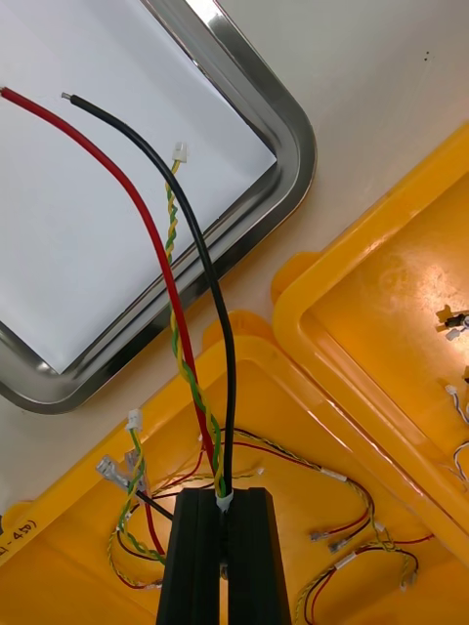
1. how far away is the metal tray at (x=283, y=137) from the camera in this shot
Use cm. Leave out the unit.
21.5
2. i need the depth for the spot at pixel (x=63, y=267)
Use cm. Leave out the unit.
25.7
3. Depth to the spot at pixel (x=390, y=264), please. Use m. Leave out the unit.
0.260
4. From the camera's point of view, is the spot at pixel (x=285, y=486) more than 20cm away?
yes
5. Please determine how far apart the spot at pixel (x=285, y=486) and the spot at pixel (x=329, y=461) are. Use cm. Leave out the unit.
4.3
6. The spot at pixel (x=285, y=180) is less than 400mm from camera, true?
yes
